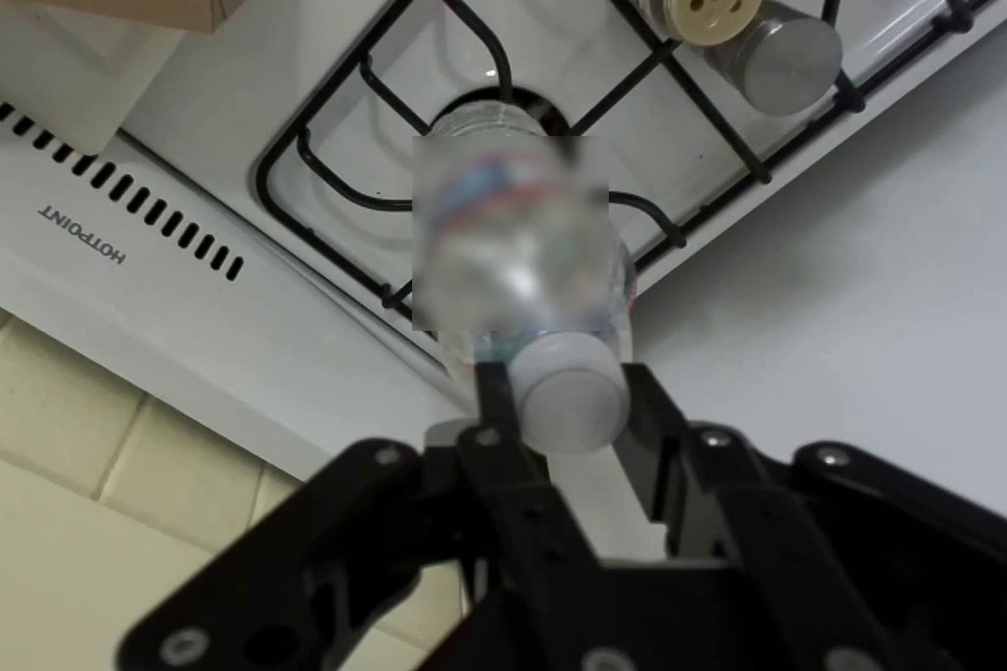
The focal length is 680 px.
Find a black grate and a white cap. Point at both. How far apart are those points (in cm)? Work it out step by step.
Black grate: pixel (687, 226), depth ≈ 45.1 cm
White cap: pixel (563, 371), depth ≈ 15.2 cm
Gap in the image plane ≈ 16.0 cm
Depth gap = 45.1 − 15.2 = 29.9 cm
Distance = √(gap in the image plane² + depth gap²) = √(16.0² + 29.9²) = 33.9 cm
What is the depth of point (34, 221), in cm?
34.9
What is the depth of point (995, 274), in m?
0.401
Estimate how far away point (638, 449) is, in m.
0.148
